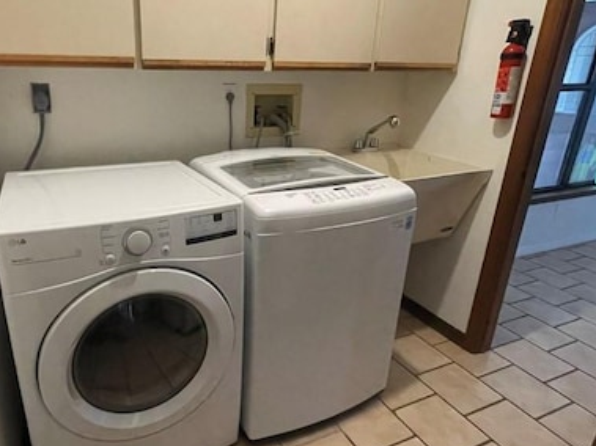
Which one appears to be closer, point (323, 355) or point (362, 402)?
point (323, 355)

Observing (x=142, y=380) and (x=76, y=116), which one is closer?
(x=142, y=380)

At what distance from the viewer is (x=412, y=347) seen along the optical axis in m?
2.23

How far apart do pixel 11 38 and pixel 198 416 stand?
127 cm

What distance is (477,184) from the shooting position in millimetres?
2011

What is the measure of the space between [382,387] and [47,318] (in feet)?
4.39

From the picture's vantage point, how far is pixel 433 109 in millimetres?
2175

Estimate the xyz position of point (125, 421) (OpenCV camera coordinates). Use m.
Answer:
(-0.52, 0.59, 1.19)

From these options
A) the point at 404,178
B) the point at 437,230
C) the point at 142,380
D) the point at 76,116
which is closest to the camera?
the point at 142,380

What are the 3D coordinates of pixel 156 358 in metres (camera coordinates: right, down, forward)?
(-0.43, 0.41, 1.22)

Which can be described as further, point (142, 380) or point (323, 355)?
point (323, 355)

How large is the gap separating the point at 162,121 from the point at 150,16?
49cm

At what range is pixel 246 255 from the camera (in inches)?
50.3

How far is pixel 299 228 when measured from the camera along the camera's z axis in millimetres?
1254

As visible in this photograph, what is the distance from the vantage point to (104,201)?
1.08m

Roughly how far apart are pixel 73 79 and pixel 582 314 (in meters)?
2.91

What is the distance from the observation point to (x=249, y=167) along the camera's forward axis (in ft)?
5.15

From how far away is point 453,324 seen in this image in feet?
7.53

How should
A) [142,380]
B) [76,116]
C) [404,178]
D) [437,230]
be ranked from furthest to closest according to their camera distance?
1. [437,230]
2. [404,178]
3. [76,116]
4. [142,380]

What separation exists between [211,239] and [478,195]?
4.52 feet

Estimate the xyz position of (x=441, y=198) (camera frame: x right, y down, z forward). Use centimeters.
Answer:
(60, -11, 199)

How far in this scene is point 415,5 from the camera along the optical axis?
1.76 meters

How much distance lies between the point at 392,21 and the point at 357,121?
57 centimetres
